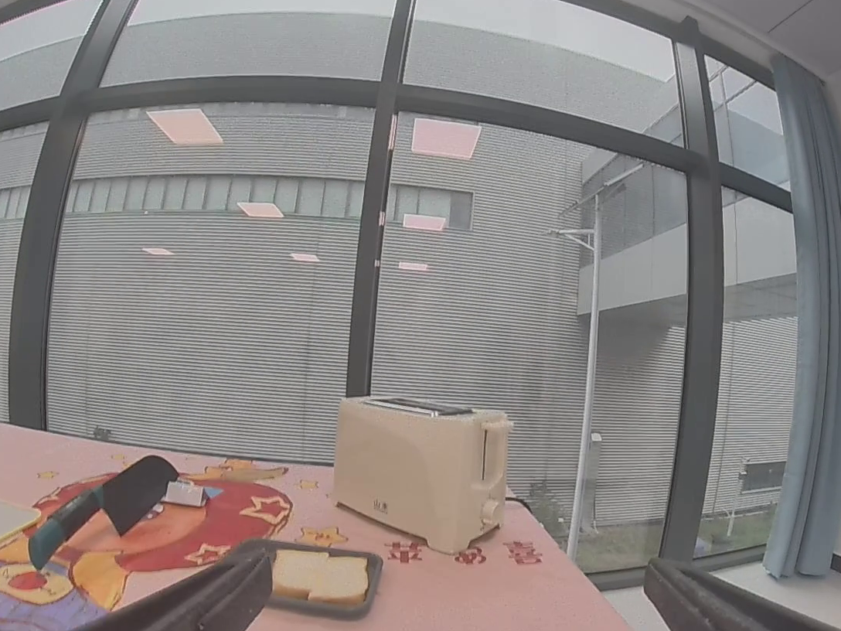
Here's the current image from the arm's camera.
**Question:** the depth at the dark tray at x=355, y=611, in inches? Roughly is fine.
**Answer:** 12 inches.

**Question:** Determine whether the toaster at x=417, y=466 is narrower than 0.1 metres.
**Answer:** No.

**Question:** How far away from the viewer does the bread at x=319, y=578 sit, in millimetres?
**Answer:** 348 millimetres.

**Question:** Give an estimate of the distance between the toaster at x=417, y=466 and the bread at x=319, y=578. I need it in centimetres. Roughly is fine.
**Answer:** 17 centimetres.

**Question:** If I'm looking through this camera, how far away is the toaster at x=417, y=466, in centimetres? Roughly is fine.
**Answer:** 48 centimetres.

